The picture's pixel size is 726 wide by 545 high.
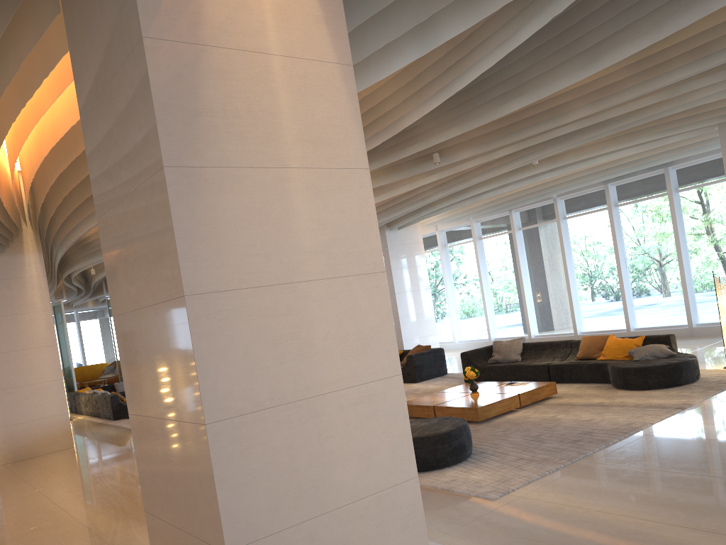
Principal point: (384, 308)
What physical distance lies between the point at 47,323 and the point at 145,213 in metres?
9.32

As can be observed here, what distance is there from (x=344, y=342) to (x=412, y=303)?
13063mm

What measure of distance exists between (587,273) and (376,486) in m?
12.4

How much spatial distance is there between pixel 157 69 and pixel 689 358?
7623mm

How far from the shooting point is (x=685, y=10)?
5030 mm

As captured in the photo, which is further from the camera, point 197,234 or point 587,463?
point 587,463

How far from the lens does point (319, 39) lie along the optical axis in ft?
11.9

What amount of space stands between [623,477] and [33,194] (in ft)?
31.1

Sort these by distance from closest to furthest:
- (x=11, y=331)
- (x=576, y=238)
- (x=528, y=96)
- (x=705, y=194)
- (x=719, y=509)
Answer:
(x=719, y=509) < (x=528, y=96) < (x=11, y=331) < (x=705, y=194) < (x=576, y=238)

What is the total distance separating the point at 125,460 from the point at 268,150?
24.3ft

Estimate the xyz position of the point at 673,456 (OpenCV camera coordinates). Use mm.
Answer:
(2477, 1265, 5386)

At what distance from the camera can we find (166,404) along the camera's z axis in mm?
3412

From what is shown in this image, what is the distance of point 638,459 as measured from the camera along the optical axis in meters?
5.46

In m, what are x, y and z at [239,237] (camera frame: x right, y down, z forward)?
(-0.74, -0.37, 3.22)

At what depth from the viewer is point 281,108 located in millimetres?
3435

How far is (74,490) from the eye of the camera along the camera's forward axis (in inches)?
306

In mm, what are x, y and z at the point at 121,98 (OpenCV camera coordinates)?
(-1394, -1114, 3331)

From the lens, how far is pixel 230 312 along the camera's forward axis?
3144 mm

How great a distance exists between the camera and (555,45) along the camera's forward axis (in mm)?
5817

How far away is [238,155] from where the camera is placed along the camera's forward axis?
128 inches

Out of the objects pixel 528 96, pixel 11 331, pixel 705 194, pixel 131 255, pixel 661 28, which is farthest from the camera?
pixel 705 194

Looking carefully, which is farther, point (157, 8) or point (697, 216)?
point (697, 216)
